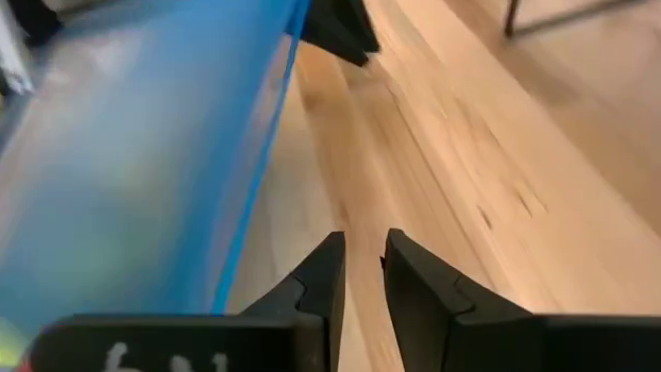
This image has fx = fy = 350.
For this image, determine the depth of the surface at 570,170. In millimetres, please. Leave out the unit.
210
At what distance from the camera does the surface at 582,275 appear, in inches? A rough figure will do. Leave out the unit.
7
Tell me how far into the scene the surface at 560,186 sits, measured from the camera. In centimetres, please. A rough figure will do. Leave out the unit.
21
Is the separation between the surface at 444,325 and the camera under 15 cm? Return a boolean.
true
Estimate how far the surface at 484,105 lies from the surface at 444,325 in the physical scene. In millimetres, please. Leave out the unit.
227
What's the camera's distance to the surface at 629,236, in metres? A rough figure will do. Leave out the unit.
0.18
